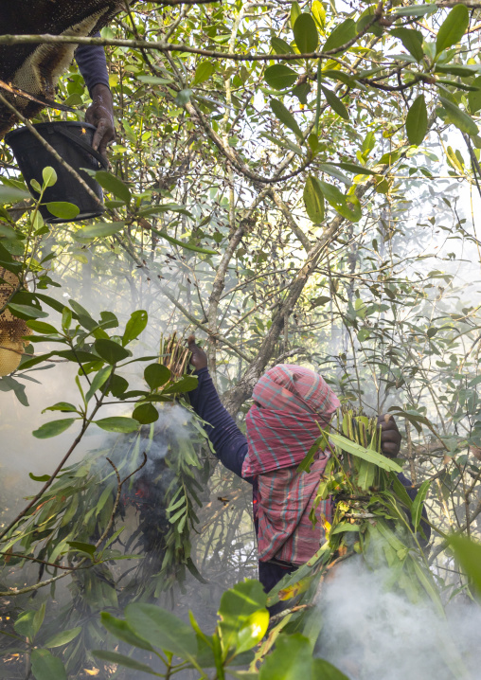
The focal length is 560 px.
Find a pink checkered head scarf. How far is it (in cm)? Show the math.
Pixel: (280, 460)
Edges: (286, 561), (288, 364)
Span in the image = √((288 − 286)² + (561 − 364)²) = 197 px
True span ≈ 65.3 cm
Depth = focal length × true span ÷ span in the image = 560 × 65.3 ÷ 197 = 185.6 cm
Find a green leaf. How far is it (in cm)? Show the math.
Pixel: (240, 610)
Edges: (222, 645), (255, 581)
Span in the image = √((255 − 222)² + (645 − 581)²) = 72 px
True span ≈ 8.1 cm
Depth = focal length × true span ÷ span in the image = 560 × 8.1 ÷ 72 = 63.0 cm
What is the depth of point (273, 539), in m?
1.79
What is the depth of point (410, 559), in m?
1.06
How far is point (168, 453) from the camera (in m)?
1.95
